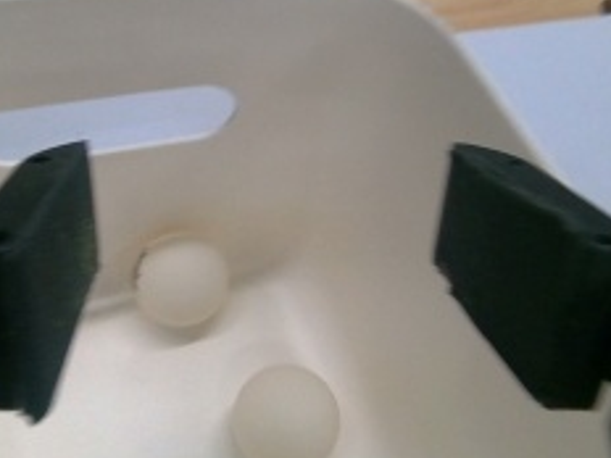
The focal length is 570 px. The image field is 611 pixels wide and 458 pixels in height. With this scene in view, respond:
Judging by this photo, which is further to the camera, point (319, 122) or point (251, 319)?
point (251, 319)

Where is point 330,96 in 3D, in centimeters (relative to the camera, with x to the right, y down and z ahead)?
(0.8, -4.3, 19.0)

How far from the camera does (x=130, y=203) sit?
206mm

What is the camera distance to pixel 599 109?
1.284ft

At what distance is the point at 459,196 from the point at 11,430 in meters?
0.190

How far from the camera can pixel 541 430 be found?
0.158 metres

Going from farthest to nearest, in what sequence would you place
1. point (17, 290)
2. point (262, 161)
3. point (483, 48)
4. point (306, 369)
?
point (483, 48) > point (306, 369) > point (262, 161) > point (17, 290)

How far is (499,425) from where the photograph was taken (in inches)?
6.83

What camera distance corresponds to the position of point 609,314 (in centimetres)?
8.7

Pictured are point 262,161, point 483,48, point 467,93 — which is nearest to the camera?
point 467,93

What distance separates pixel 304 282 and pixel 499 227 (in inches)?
6.66

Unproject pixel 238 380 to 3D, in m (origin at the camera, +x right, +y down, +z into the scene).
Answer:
(-0.029, 0.064, 0.239)

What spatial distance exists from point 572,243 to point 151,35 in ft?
0.400

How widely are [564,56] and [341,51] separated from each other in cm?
29.7

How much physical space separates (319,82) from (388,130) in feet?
0.087

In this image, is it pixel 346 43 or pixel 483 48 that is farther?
pixel 483 48

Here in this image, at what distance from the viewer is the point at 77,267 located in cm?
9.4

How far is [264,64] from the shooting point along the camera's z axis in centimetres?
17.9

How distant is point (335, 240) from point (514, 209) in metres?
0.143

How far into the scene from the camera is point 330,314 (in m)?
0.251

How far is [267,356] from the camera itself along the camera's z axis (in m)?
0.247

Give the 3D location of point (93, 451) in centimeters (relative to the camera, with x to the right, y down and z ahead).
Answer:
(-8.1, 8.6, 21.0)

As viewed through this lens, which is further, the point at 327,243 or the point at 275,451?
the point at 327,243
